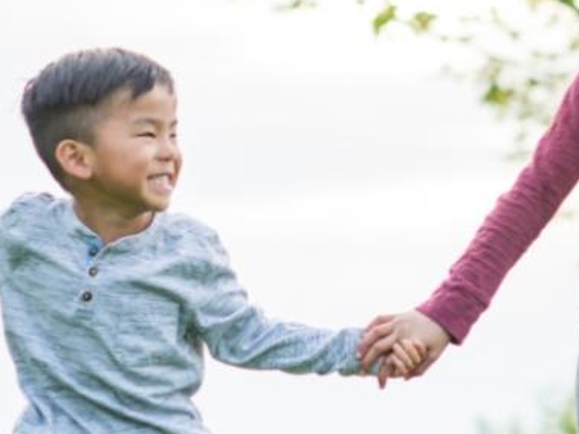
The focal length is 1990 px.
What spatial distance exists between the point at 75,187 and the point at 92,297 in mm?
258

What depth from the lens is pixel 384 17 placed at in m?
8.49

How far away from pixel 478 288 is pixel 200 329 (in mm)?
638

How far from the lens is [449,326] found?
4.40 meters

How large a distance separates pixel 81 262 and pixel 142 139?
30cm

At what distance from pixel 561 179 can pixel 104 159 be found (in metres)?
1.04

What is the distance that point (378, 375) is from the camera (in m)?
4.38

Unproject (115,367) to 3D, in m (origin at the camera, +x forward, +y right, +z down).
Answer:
(4.19, -0.37, 0.32)

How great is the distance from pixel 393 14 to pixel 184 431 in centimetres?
456

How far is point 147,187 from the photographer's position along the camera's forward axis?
4198 mm

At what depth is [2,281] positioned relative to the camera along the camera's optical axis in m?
4.32

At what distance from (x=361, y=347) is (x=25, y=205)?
80cm

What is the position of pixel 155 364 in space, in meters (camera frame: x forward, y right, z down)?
(4.21, -0.29, 0.31)

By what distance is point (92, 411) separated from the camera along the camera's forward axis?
13.7 feet

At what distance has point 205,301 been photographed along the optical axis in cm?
427

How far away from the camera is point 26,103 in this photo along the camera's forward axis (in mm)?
4376

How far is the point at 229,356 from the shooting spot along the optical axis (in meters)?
4.29

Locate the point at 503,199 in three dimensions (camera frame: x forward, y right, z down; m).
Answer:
(4.49, 0.48, -0.04)
